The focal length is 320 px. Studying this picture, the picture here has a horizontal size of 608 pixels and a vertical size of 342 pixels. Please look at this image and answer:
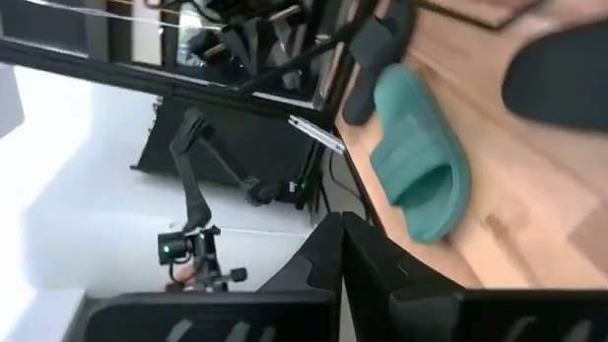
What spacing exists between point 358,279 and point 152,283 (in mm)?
3765

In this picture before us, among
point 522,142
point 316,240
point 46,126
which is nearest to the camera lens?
point 316,240

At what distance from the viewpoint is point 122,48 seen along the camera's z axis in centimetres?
352.9

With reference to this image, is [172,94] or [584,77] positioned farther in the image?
[172,94]

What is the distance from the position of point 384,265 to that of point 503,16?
1.200 ft

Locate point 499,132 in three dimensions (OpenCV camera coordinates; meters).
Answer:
(0.193, -0.038, 0.308)

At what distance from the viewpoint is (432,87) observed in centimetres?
42.2

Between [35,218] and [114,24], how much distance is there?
6.797 feet

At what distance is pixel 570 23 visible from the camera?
10.08 inches

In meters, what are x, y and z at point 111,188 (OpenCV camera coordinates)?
(-1.792, 0.165, 3.020)

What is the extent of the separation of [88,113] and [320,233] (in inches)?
155.45

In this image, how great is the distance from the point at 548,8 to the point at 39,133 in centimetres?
388.8

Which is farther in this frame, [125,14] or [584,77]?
[125,14]

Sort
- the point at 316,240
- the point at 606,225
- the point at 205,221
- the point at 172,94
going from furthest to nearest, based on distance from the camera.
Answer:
1. the point at 205,221
2. the point at 172,94
3. the point at 606,225
4. the point at 316,240

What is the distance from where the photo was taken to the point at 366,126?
1.959ft

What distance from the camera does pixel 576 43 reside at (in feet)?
0.726

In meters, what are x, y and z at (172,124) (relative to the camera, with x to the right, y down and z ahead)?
(-1.391, -0.494, 3.432)

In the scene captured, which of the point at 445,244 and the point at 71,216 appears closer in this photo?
the point at 445,244

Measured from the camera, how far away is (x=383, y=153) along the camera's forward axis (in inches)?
15.33

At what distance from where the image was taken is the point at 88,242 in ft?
9.609

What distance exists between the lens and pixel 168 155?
10.649 ft

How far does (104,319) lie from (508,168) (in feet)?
1.098

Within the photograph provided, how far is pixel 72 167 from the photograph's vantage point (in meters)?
3.007
